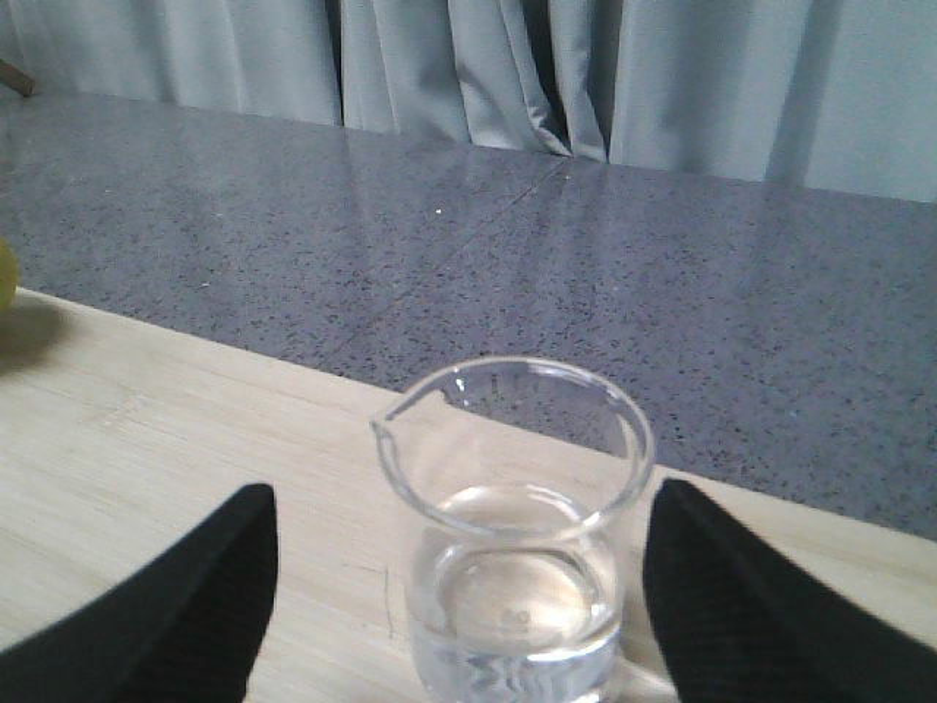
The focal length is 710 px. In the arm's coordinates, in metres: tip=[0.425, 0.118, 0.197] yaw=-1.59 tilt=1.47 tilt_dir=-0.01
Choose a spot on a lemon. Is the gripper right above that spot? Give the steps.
Lemon: pixel (8, 264)
Spot straight below the gripper: (477, 533)
Gap right in the picture: about -0.163 m
Gap up in the picture: about 0.151 m
Picture right, in the arm's axes = (cos(yaw), sin(yaw)) = (cos(-1.59), sin(-1.59)) = (-0.019, -1.000)
Picture up, in the arm's axes = (-sin(yaw), cos(yaw)) = (1.000, -0.019)
Move = gap right * picture right + gap up * picture up = -0.163 * (-0.019, -1.000) + 0.151 * (1.000, -0.019) = (0.154, 0.160) m
Target = tip + move = (0.425, 0.118) + (0.154, 0.160) = (0.579, 0.278) m
Length of the move = sqrt(0.154^2 + 0.160^2) = 0.222 m
Lined up (within 0.02 m)? 0.222 >= 0.02, so no
